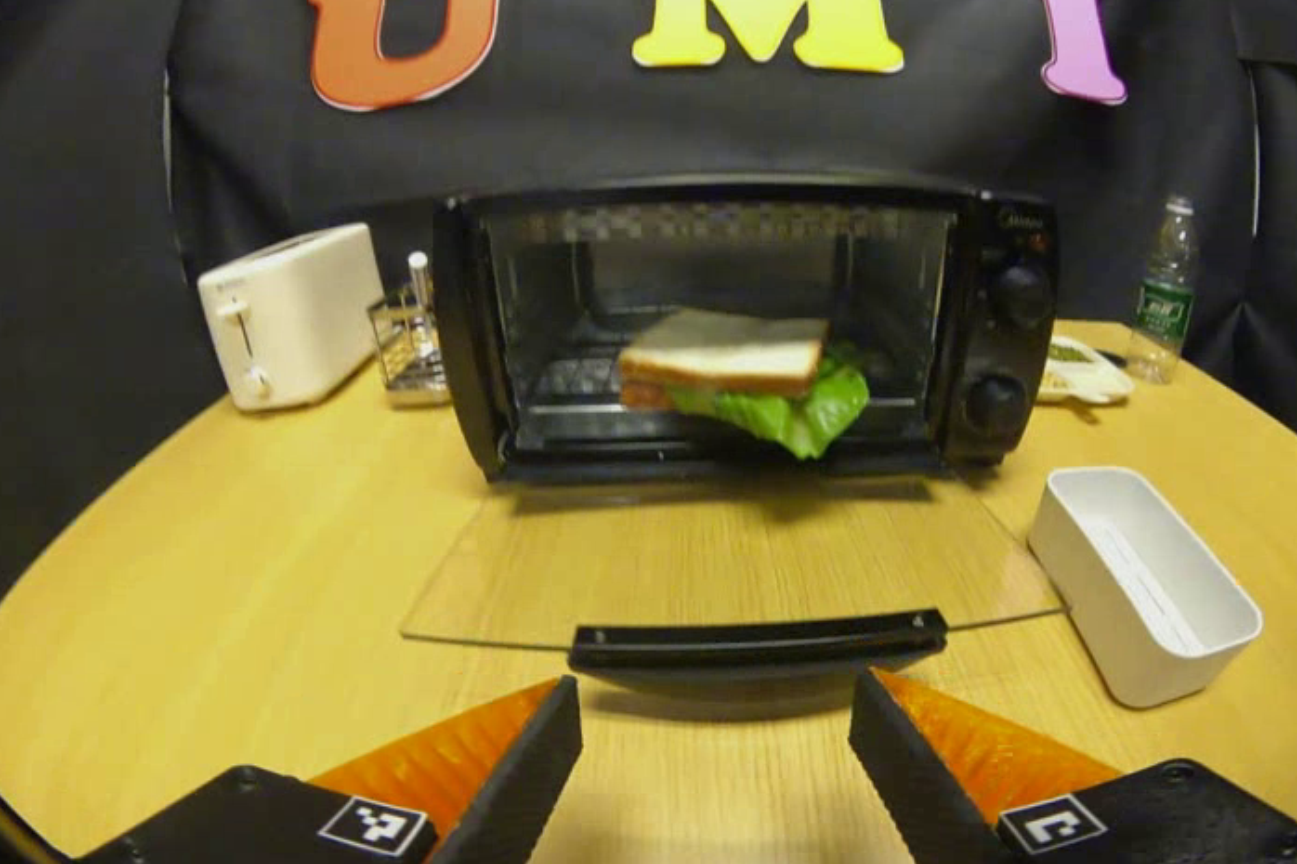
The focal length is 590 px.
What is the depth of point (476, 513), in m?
0.313
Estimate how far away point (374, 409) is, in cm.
43.2
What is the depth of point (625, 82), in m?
0.537
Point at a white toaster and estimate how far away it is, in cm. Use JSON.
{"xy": [288, 298], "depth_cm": 38.2}
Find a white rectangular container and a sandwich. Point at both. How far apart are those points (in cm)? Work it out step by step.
White rectangular container: at (1164, 614), depth ≈ 21.7 cm
Sandwich: at (751, 372), depth ≈ 30.0 cm
Difference in the image plane ≈ 24.1 cm
Depth difference = 30.0 - 21.7 = 8.3 cm
Straight-line distance = sqrt(difference in the image plane^2 + depth difference^2) = sqrt(24.1^2 + 8.3^2) = 25.5 cm
